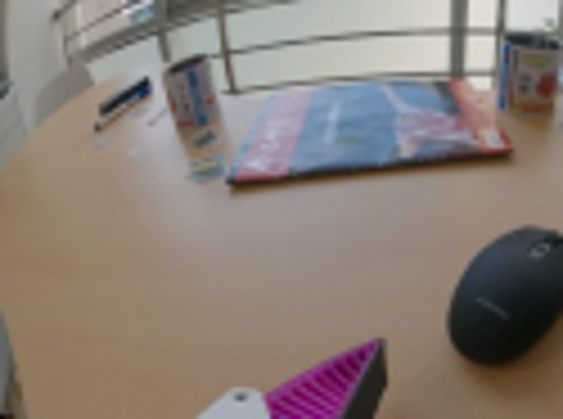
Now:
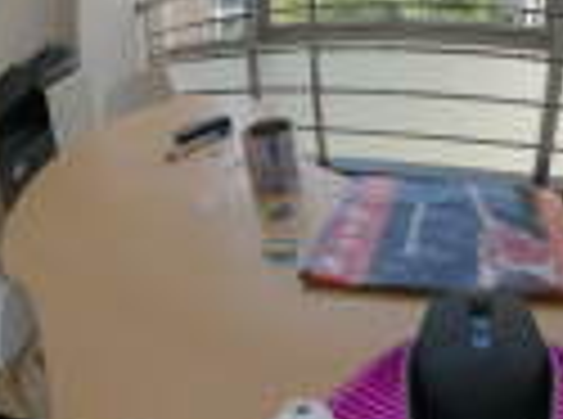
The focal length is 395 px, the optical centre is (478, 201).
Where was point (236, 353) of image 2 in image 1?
[174, 264]
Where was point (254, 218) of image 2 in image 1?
[180, 150]
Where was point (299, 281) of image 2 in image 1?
[227, 187]
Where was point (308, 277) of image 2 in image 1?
[235, 180]
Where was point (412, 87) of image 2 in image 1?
[318, 34]
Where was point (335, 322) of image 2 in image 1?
[264, 212]
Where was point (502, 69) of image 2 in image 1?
[406, 3]
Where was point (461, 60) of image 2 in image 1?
[365, 0]
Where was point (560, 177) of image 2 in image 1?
hidden
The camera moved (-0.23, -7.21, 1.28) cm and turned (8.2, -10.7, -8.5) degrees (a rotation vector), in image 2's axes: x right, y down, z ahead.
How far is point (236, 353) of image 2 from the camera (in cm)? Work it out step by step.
Same point in image 1: (174, 264)
Lens distortion: too large to triangulate
Estimated depth ≈ 26.4 cm
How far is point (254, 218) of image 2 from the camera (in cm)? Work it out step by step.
Same point in image 1: (180, 150)
Lens distortion: too large to triangulate
Estimated depth ≈ 42.7 cm
